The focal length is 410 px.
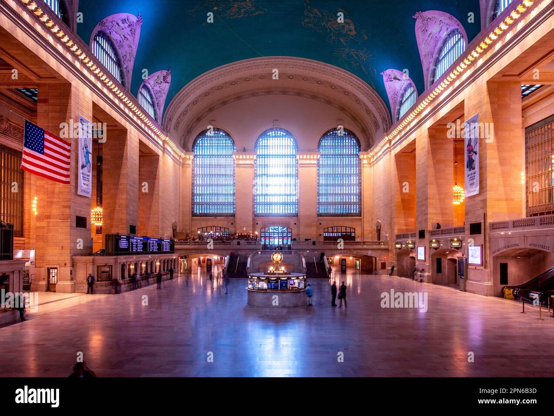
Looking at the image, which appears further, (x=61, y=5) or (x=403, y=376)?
(x=61, y=5)

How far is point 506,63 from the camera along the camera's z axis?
1867 centimetres

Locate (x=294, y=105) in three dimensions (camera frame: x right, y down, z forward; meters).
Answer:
(2.02, -11.62, 47.13)

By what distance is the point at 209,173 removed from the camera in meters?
48.2

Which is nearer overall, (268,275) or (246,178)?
(268,275)

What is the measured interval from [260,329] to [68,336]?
197 inches

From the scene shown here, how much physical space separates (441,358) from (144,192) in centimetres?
3189

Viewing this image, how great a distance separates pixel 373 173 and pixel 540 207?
20.8 meters

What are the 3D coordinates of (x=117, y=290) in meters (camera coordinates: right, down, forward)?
(-8.26, 4.26, 21.46)

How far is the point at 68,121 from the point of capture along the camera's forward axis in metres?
20.7

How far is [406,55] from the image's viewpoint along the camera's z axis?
30.2 m

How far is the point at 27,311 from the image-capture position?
14.7m

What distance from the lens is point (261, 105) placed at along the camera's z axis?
47121 millimetres

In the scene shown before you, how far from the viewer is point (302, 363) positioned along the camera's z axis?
26.6ft

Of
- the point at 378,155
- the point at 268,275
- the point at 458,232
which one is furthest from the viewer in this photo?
the point at 378,155

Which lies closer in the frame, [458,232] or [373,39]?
[458,232]

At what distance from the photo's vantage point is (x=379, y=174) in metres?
42.6

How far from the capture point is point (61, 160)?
18.9 m

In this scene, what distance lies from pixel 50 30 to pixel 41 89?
3.57m

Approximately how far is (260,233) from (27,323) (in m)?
35.3

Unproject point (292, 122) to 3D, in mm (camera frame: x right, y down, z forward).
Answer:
(1790, -9739, 47568)
